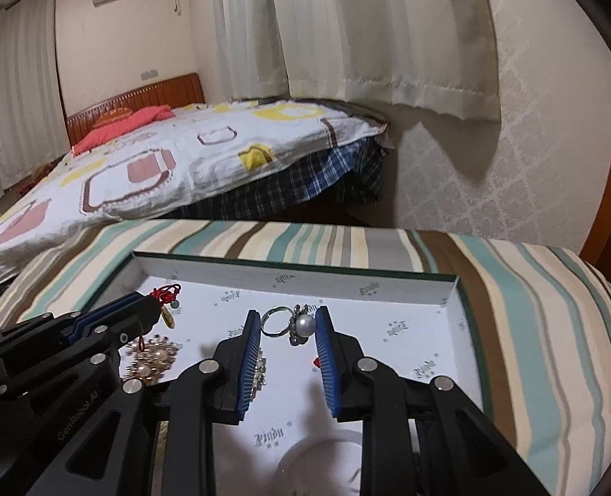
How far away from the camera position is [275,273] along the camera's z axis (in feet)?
0.72

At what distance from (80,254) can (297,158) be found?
55.7 centimetres

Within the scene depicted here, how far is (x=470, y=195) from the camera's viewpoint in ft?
2.07

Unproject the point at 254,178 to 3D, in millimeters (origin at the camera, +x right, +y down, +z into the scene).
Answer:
(-123, -172, 606)

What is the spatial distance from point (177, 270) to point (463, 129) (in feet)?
2.44

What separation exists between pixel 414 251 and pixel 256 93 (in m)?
1.15

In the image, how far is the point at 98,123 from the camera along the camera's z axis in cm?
139.2

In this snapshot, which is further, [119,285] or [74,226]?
[74,226]

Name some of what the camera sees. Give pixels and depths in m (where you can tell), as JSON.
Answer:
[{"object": "silver ring", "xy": [273, 322]}, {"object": "striped cloth", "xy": [545, 302]}, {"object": "small green bead", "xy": [175, 305]}, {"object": "pearl ring", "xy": [304, 325]}, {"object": "shallow white-lined box", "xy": [455, 298], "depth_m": 0.186}]

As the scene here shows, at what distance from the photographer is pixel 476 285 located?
212mm

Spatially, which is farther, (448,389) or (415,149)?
(415,149)

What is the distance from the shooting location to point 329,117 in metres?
0.74

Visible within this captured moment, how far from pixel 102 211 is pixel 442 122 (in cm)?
89.7

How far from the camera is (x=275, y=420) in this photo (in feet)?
0.46

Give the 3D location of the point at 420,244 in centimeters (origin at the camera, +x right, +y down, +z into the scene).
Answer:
(14.0, -0.5, 29.1)

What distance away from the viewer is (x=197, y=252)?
0.28 meters

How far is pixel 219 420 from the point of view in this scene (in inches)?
2.45

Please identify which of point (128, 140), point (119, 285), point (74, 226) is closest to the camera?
point (119, 285)
